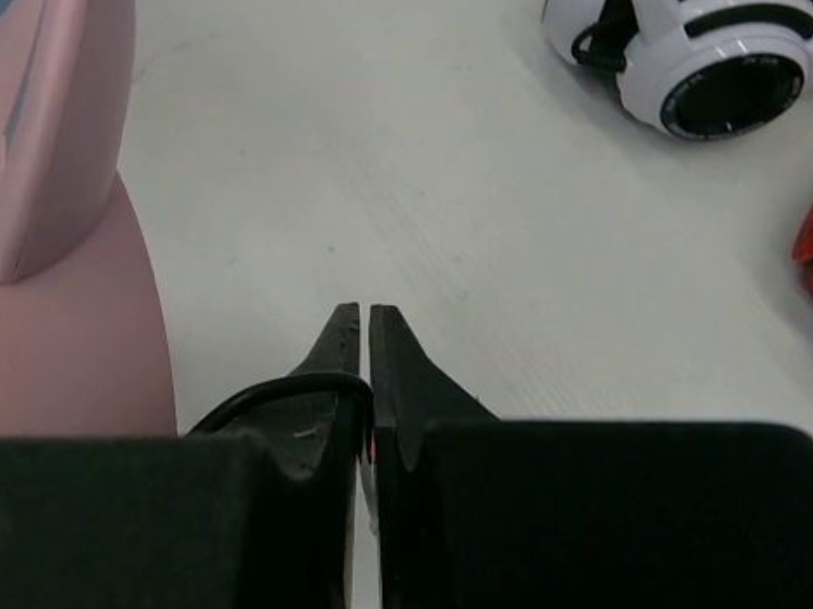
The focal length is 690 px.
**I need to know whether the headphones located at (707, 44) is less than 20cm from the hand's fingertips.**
No

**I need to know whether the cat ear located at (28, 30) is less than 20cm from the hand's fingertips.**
Yes

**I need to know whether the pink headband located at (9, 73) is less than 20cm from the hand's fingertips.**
Yes

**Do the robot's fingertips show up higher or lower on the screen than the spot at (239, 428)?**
Higher

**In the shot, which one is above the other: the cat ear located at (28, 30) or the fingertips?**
The cat ear located at (28, 30)

